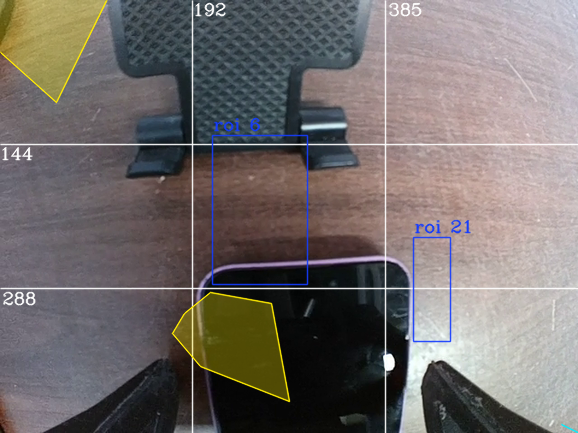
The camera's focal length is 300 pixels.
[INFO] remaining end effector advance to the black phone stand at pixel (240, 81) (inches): 0.9
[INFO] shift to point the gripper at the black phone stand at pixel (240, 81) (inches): left: 0.7; up: 3.6
